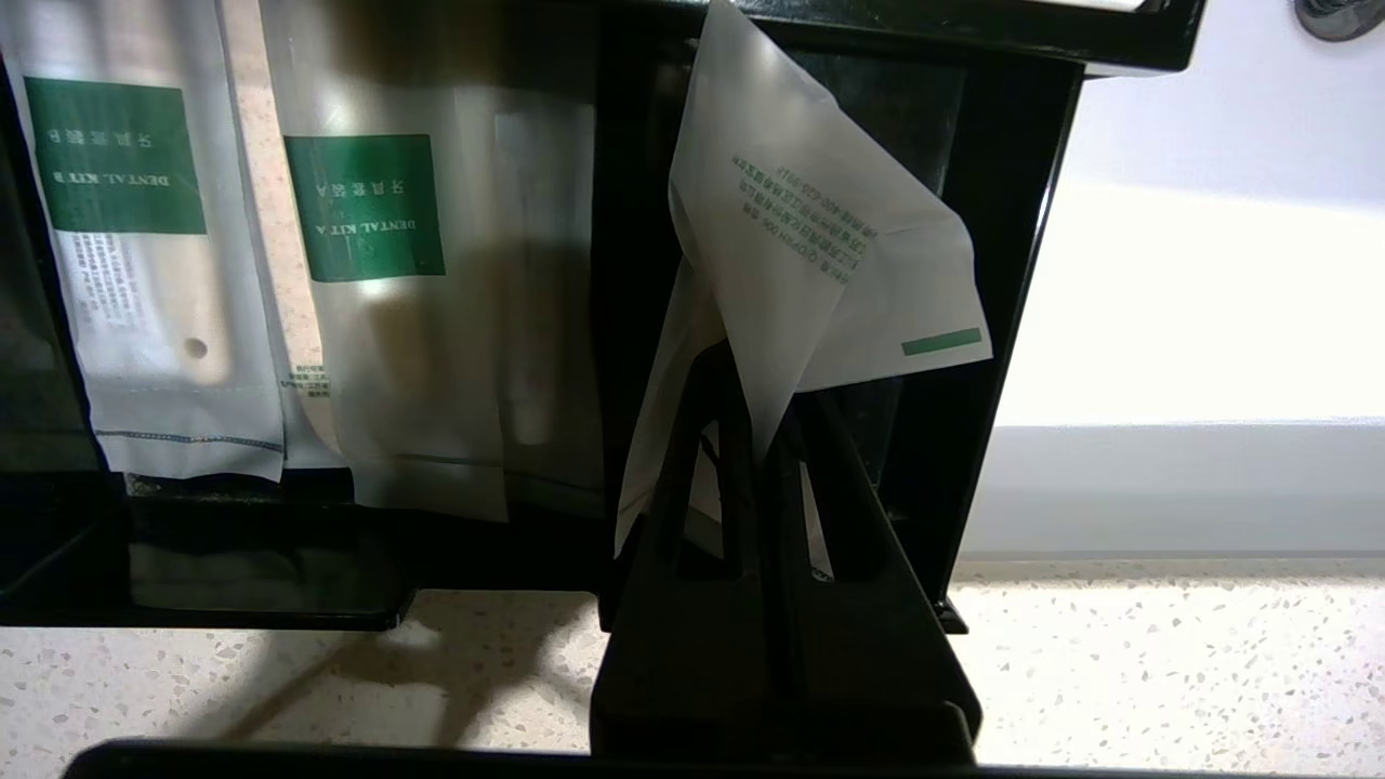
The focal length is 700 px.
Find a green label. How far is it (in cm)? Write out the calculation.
Location: (113, 149)
Edge pixels: (115, 84), (115, 232)
Size in the image = 232 - 84 = 148 px
Physical size ≈ 2.8 cm
Distance = focal length · physical size / size in the image = 700 · 2.8 / 148 = 13.2 cm
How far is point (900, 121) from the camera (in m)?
0.152
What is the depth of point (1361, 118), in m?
0.325
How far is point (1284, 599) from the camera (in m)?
0.241
